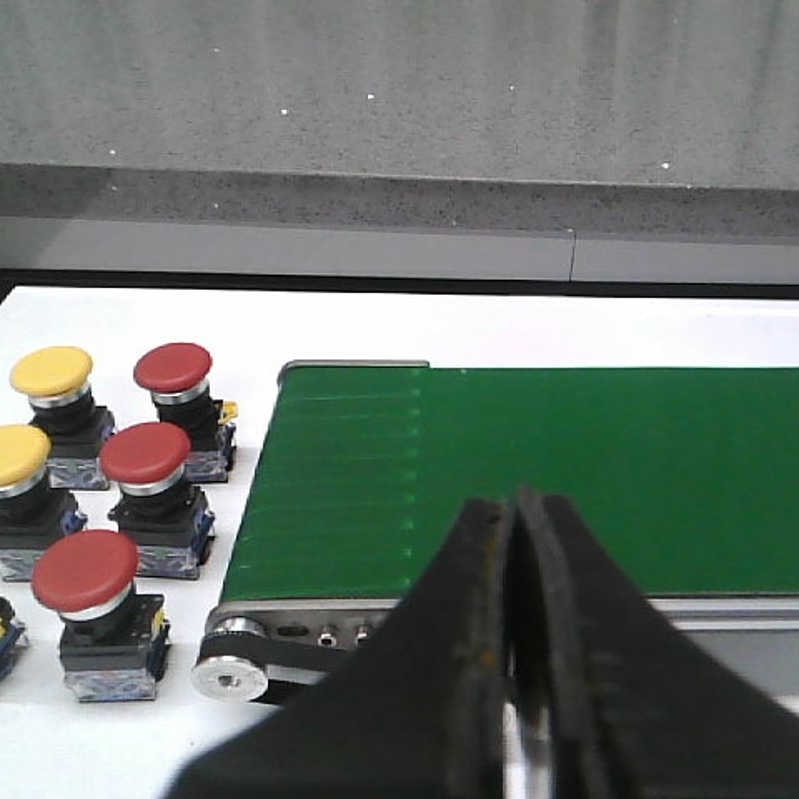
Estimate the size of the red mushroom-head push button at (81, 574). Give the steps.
True span ~ 3.6 cm
Edges: (34, 574), (133, 574)
Span in pixels = 133 - 34 = 99 px
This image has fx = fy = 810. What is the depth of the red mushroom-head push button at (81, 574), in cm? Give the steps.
Distance = focal length * true span / span in pixels = 810 * 3.6 / 99 = 29.5 cm
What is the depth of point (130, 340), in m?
0.559
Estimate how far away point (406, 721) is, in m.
0.062
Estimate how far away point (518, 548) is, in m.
0.112
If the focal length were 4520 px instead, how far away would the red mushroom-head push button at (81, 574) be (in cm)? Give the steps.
Distance = focal length * true span / span in pixels = 4520 * 3.6 / 99 = 164.4 cm
